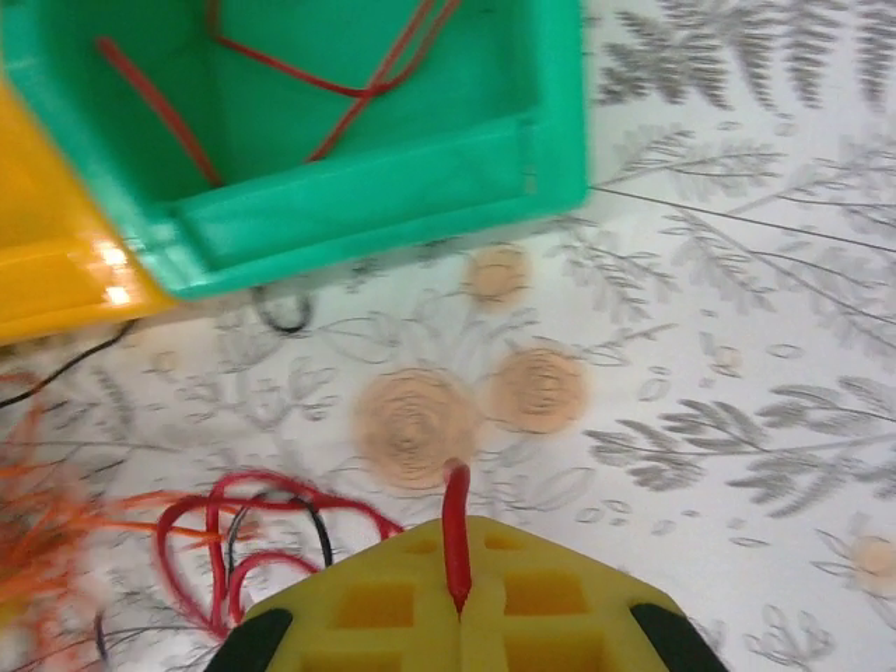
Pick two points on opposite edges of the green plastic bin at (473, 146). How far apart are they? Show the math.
Real span ~ 12.1 cm
Opposite edges: (62, 149), (584, 149)
Span in the image = 584 - 62 = 522 px
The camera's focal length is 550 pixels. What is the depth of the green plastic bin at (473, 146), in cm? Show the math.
Depth = focal length * real span / span in the image = 550 * 12.1 / 522 = 12.7 cm
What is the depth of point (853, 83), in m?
0.164
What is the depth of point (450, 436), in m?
0.171
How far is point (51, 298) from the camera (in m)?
0.154
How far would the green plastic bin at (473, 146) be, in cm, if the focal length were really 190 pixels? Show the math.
Depth = focal length * real span / span in the image = 190 * 12.1 / 522 = 4.4 cm
